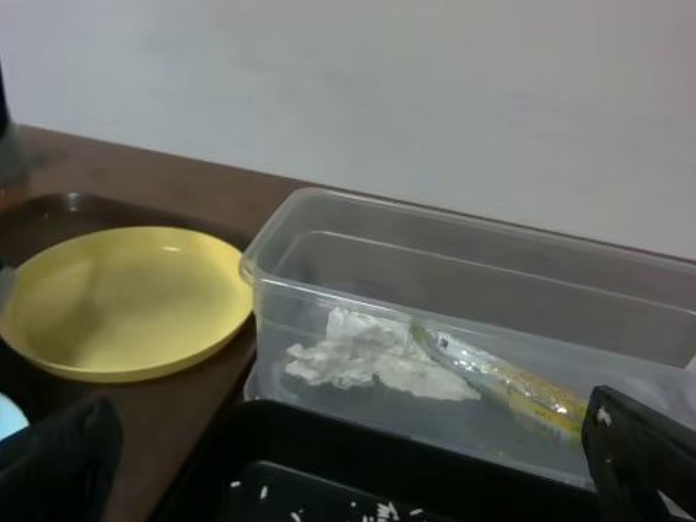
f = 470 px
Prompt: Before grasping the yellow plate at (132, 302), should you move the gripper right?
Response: Nope.

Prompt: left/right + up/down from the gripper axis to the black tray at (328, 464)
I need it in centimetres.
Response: 0.8 to the left, 13.9 down

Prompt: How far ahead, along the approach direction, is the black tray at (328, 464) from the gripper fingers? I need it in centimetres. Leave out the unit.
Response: 11.5

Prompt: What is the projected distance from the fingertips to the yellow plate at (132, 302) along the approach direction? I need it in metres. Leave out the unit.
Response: 0.247

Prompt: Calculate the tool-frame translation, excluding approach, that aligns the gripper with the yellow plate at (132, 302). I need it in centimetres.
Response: 16.6 to the left, 11.2 down

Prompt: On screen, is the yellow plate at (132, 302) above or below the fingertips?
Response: Above.

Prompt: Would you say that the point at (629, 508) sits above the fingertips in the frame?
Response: Nope.

